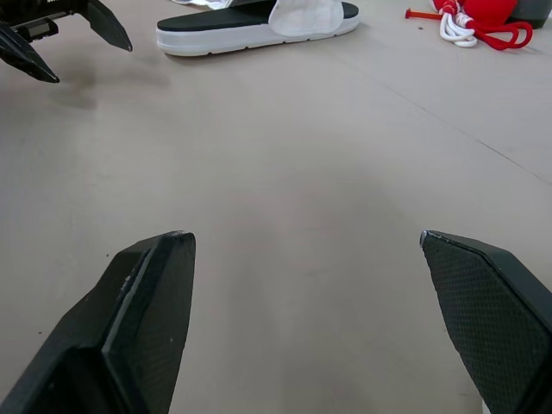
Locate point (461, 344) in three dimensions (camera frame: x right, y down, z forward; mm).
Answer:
(44, 32, 81)

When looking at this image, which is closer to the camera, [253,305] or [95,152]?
[253,305]

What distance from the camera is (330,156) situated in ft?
0.803

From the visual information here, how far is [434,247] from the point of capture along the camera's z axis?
0.313 feet

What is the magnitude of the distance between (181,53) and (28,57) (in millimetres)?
140

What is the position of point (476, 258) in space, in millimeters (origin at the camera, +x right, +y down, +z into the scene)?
(44, 11, 75)

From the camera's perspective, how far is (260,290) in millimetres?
151

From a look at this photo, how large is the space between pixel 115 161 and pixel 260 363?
0.597ft

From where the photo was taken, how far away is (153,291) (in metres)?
0.065

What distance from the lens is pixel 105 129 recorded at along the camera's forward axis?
0.270 meters

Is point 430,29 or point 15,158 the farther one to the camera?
point 430,29

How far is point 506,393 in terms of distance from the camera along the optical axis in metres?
0.065

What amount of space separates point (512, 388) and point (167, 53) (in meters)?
0.392

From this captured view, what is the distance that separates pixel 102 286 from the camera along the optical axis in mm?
63

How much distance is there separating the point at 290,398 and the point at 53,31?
37.5cm

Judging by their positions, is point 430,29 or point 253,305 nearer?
point 253,305

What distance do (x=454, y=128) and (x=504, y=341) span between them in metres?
0.258

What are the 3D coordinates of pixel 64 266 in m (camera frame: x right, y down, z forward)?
(-0.105, 0.029, 0.168)

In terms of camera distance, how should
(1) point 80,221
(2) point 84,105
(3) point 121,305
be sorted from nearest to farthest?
(3) point 121,305 → (1) point 80,221 → (2) point 84,105

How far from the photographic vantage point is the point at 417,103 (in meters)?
0.317

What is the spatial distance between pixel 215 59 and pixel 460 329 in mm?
373

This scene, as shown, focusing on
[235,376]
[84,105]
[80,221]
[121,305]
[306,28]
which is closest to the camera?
[121,305]

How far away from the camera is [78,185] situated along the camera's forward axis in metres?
0.219
